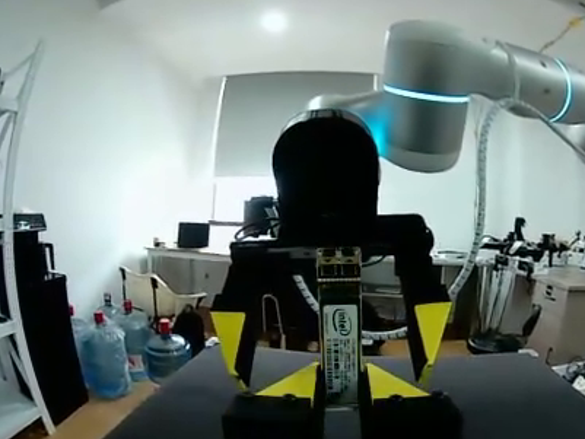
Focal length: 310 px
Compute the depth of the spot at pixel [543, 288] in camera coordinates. The spot at pixel [543, 288] is at a depth of 140.6 centimeters.
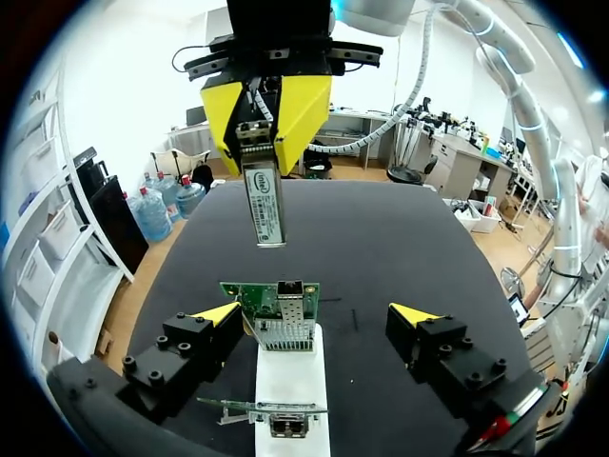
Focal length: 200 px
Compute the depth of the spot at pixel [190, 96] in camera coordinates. The spot at pixel [190, 96] is at a depth of 201.9 centimeters.
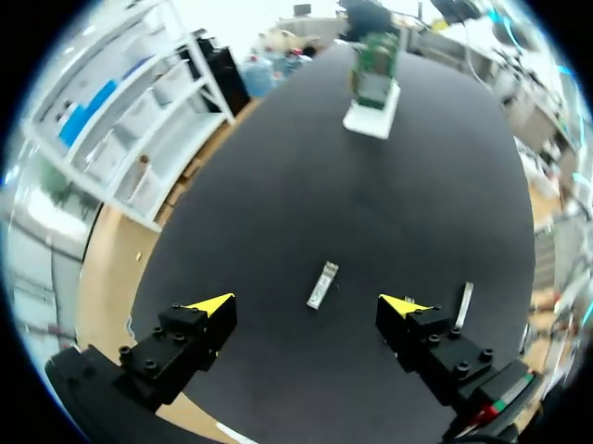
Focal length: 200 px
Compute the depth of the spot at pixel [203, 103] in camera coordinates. The spot at pixel [203, 103] is at a depth of 139.3 centimeters.
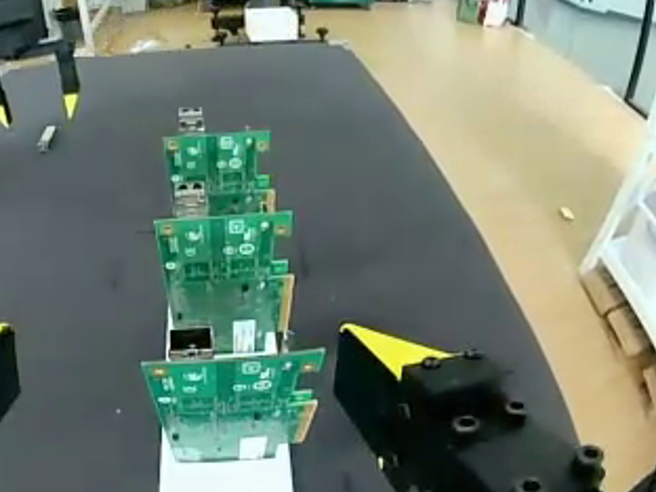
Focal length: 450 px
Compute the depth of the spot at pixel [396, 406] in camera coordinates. The spot at pixel [396, 406] is at a depth of 8.9 centimeters.
